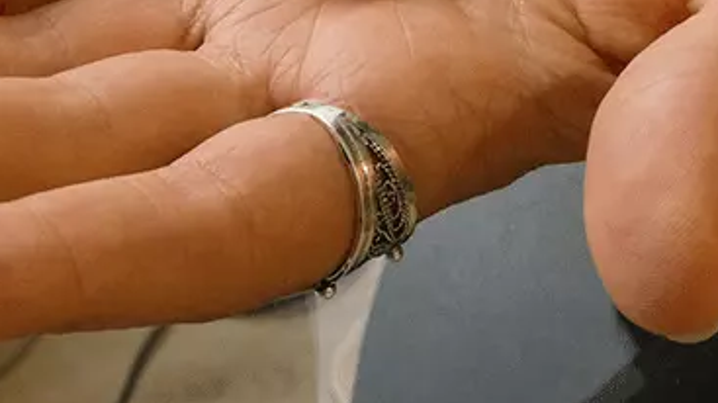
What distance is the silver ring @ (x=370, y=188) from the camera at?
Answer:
around 29.5 cm
